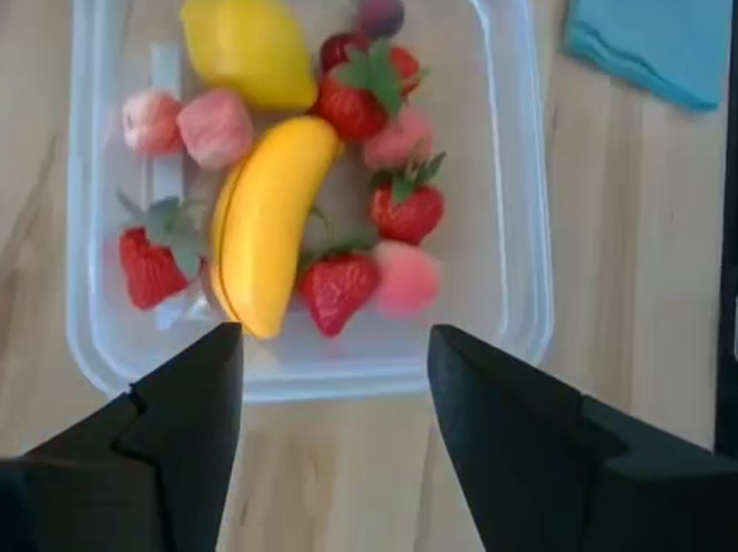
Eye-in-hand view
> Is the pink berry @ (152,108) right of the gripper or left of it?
Left.
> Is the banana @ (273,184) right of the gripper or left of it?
Left.
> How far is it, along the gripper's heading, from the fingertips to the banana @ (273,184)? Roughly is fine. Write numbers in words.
One hundred thirteen millimetres.
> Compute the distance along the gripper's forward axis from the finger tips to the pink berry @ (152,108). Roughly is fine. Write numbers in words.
One hundred twenty millimetres.
